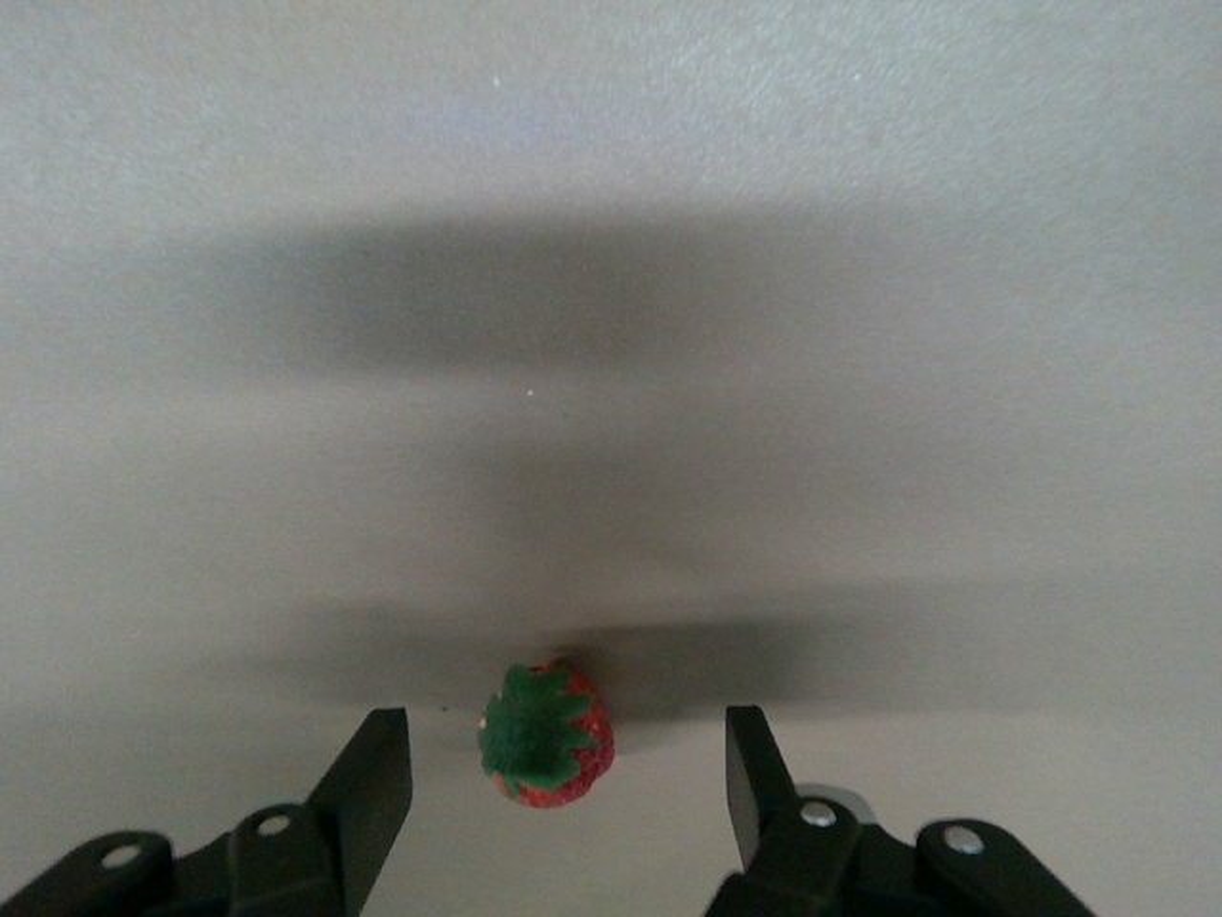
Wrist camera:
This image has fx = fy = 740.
What width must the gripper clear to close on the strawberry? Around 1.2 inches
Looking at this photo, what's the depth of the strawberry? Around 6.7 inches
